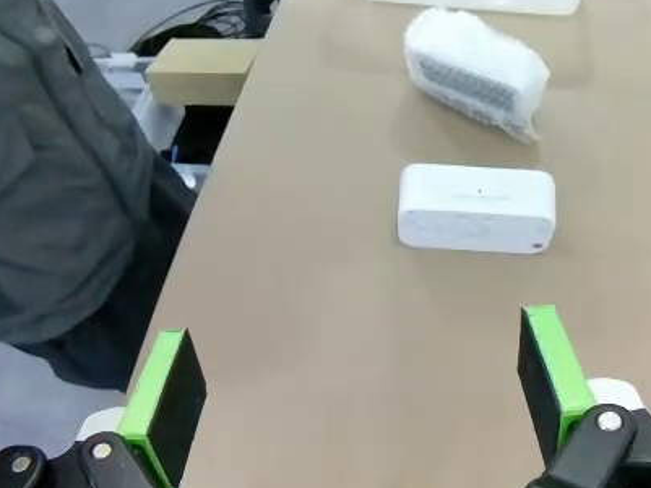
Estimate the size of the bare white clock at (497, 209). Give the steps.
Physical size ≈ 13.3 cm
Opposite edges: (397, 204), (555, 213)
Apparent size = √((555 - 397)² + (213 - 204)²) = 158 px
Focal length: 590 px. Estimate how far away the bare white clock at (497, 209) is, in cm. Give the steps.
Depth = focal length · physical size / apparent size = 590 · 13.3 / 158 = 49.7 cm
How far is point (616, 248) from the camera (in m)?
0.520
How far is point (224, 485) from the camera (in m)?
0.420
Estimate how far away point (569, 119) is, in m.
0.622
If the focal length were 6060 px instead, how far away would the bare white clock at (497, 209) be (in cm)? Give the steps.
Depth = focal length · physical size / apparent size = 6060 · 13.3 / 158 = 510.1 cm
